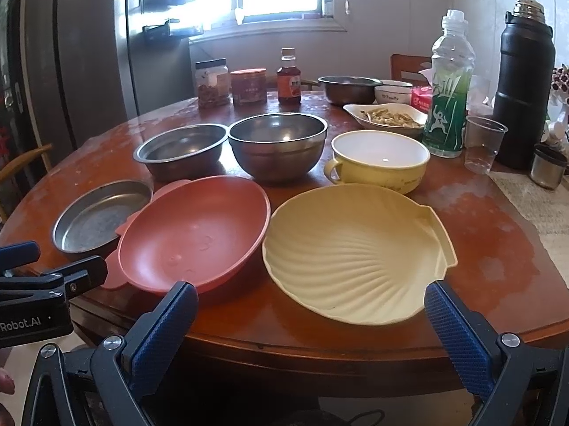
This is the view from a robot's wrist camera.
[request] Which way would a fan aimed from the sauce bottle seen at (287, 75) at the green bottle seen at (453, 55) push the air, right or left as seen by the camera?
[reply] right
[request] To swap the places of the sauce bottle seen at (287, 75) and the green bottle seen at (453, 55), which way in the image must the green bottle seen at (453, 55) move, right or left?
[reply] left
